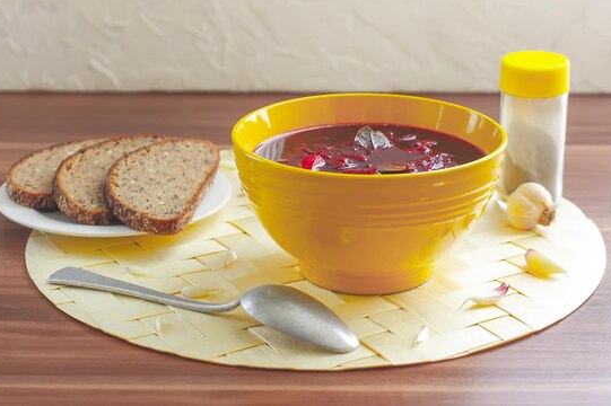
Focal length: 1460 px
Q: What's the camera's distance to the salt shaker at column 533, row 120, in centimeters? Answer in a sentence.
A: The z-distance from the camera to the salt shaker at column 533, row 120 is 100.9cm.
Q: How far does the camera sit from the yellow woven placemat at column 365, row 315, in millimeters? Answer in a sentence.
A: The z-distance from the camera to the yellow woven placemat at column 365, row 315 is 869mm.
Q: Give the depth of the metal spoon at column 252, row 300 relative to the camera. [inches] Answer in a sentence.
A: Measured from the camera, the metal spoon at column 252, row 300 is 33.9in away.
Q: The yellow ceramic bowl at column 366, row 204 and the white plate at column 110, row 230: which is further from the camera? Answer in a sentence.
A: Comparing how far the yellow ceramic bowl at column 366, row 204 and the white plate at column 110, row 230 are from the camera, the farther is the white plate.
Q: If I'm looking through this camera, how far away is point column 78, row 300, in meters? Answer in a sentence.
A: The depth of point column 78, row 300 is 0.896m.
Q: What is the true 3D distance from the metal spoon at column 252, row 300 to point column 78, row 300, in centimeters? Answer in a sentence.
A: The distance of the metal spoon at column 252, row 300 from point column 78, row 300 is about 11.4cm.
